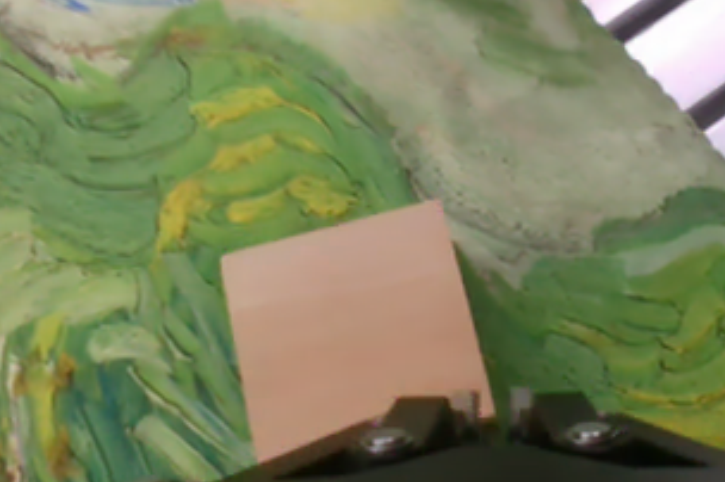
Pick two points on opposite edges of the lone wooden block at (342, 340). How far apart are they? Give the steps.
Actual span ≈ 6.0 cm
Endpoints: (239, 367), (468, 308)
Apparent span = √((468 - 239)² + (367 - 308)²) = 236 px
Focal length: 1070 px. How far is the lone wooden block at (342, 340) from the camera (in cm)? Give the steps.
Depth = focal length × actual span / apparent span = 1070 × 6.0 / 236 = 27.2 cm
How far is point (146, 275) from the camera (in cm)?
33.8
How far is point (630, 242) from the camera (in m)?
0.343
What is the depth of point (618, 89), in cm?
34.8
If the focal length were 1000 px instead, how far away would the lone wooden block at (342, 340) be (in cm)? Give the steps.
Depth = focal length × actual span / apparent span = 1000 × 6.0 / 236 = 25.4 cm
